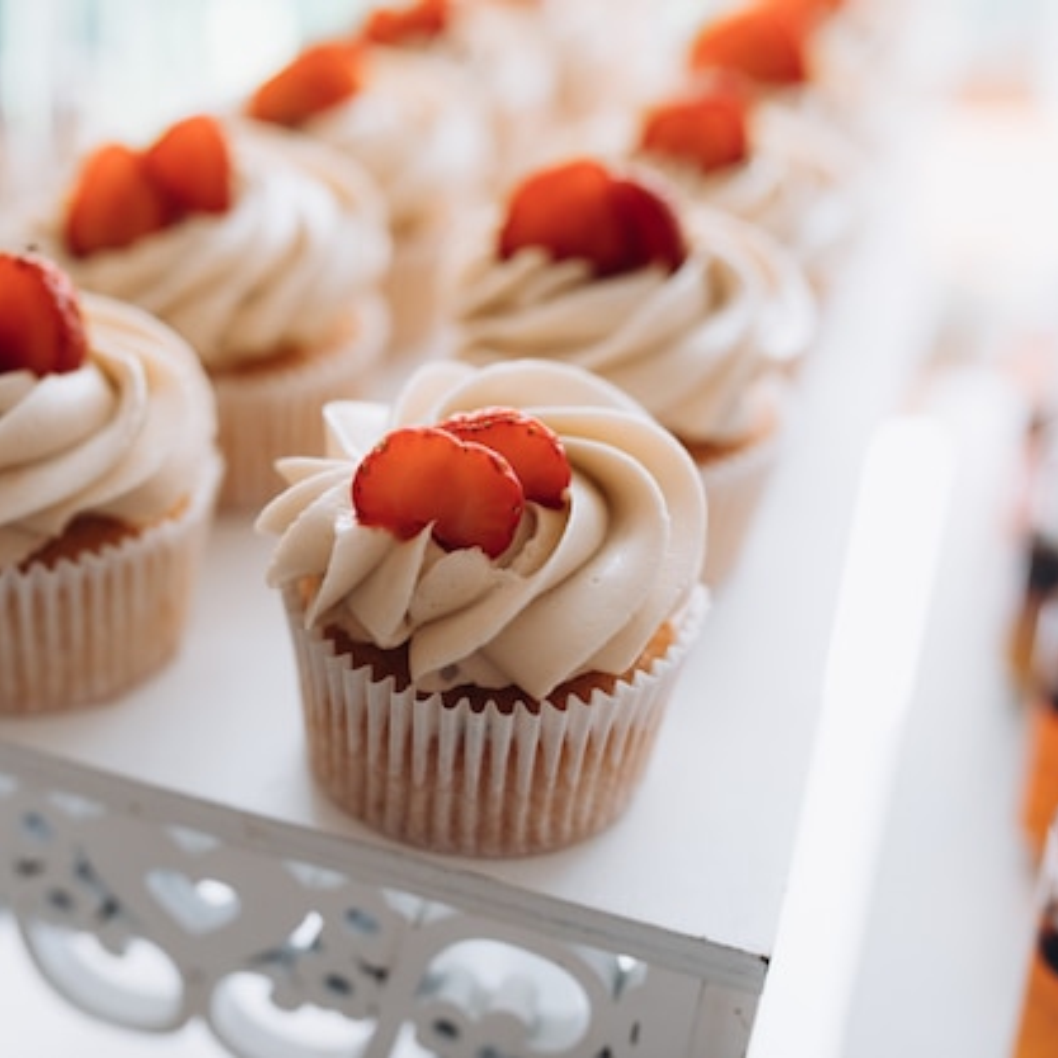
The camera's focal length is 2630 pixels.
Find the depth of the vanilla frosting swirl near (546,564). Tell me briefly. About 41.9 cm.
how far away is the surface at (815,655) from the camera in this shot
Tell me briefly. I'd estimate 48.9 cm.
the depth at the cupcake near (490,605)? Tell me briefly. Roughly 41.6 cm.
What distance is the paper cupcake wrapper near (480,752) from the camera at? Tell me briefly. The camera is 42.7 cm from the paper cupcake wrapper near (480,752).
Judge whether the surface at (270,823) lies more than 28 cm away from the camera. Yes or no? Yes.
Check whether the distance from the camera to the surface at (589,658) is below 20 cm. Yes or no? No.
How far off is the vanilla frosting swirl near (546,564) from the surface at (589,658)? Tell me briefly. It comes to 1.7 cm.
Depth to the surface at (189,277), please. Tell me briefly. Around 51.0 cm.
